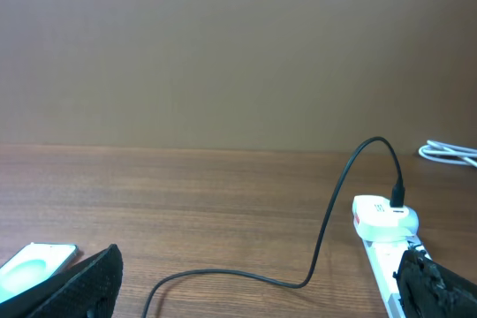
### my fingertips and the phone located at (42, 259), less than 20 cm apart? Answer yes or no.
No

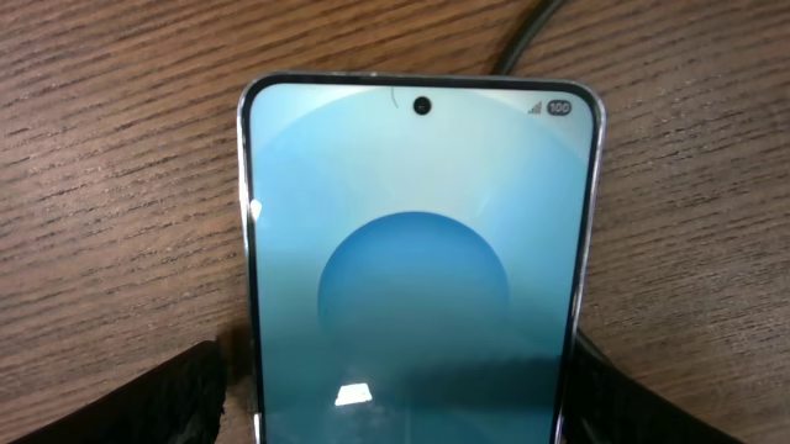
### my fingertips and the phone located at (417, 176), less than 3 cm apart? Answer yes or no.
No

